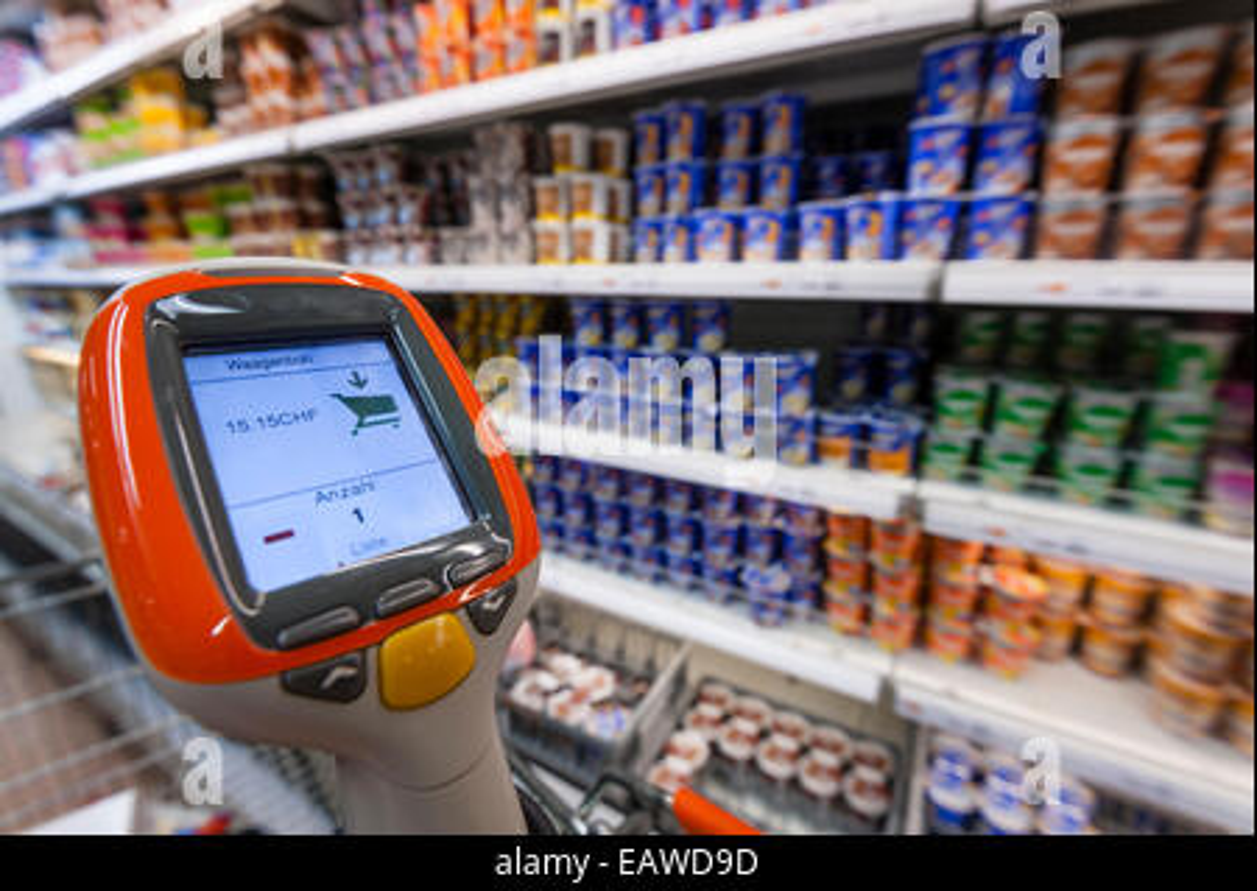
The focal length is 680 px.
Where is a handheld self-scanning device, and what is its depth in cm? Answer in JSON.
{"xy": [314, 529], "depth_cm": 14.6}
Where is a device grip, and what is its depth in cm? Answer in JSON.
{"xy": [434, 805], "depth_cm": 15.4}
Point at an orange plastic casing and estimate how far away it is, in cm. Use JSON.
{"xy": [157, 506], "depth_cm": 13.1}
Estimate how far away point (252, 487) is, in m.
0.14
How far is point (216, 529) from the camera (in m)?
0.14
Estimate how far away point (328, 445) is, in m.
0.15
